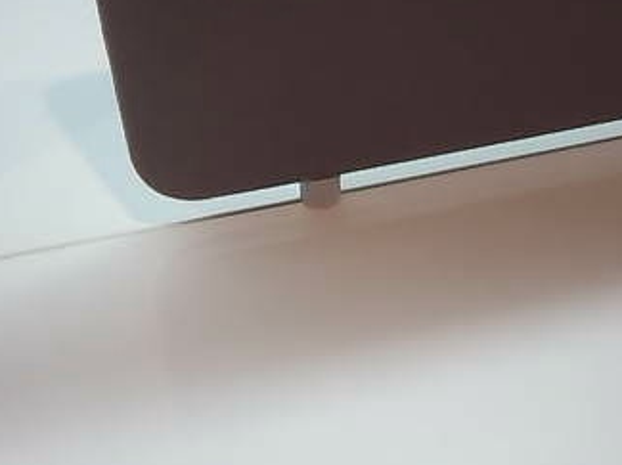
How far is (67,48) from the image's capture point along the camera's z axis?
2.212 ft

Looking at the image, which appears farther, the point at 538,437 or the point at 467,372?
the point at 467,372

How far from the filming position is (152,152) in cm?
45.0

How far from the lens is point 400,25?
1.435ft

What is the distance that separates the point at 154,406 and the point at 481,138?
0.241 meters

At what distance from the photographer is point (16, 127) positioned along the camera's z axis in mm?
589

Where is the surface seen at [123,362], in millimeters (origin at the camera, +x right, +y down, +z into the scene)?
(-89, 62, 419)

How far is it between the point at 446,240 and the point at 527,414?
127mm

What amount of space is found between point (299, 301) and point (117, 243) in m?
0.113

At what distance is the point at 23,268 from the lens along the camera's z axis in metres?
0.476

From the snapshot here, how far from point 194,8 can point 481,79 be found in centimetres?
16.2

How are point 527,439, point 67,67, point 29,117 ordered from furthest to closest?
point 67,67 > point 29,117 > point 527,439

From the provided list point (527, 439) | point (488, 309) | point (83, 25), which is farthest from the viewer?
point (83, 25)

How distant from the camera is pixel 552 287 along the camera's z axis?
0.450 metres

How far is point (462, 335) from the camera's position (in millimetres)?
424

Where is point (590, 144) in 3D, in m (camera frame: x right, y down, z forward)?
(0.181, -0.057, 0.554)

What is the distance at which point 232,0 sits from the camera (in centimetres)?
40.6

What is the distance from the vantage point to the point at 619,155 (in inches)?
21.38

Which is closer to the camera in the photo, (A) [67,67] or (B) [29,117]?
(B) [29,117]

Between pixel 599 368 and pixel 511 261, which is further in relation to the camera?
pixel 511 261

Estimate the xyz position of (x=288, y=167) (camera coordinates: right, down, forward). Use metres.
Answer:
(-0.012, -0.035, 0.478)

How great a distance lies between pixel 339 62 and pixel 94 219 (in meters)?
0.172

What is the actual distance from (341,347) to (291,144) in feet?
0.380
